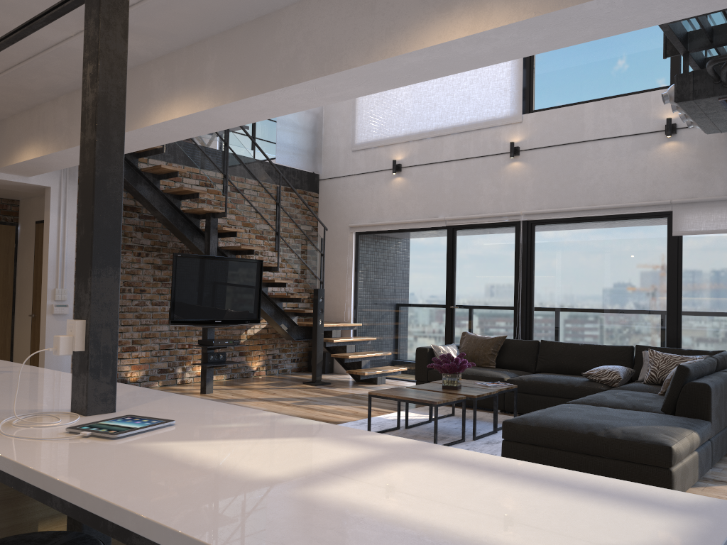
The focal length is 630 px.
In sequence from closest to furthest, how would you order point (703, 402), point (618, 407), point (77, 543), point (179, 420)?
point (77, 543) < point (179, 420) < point (703, 402) < point (618, 407)

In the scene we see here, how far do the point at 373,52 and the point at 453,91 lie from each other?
529 cm

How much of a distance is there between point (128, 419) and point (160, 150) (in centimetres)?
499

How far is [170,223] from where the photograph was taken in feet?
22.7

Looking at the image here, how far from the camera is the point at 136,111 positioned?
4349 millimetres

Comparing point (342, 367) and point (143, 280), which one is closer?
point (143, 280)

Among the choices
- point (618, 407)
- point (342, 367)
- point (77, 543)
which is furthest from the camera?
point (342, 367)

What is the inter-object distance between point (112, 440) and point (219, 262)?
536 centimetres

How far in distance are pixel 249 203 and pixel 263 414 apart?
5.40 m

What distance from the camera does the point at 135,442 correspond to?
5.28 ft

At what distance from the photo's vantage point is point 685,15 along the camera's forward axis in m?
2.46

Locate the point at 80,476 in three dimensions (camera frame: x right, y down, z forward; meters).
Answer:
(-0.58, 0.40, 1.30)

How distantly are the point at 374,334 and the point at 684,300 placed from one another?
3.98m

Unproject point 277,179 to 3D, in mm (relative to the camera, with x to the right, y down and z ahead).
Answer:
(-1201, -1436, 8835)

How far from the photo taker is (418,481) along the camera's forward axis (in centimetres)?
132

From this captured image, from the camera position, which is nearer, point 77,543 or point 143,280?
point 77,543

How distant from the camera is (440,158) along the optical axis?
26.6 feet

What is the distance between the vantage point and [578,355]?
6.37 meters

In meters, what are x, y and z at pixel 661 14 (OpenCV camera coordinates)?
(1.16, -1.04, 2.45)

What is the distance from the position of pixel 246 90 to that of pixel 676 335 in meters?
4.97

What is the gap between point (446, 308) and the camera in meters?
8.05

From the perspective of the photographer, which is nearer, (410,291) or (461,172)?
(461,172)

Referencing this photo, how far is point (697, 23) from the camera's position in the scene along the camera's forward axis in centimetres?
412
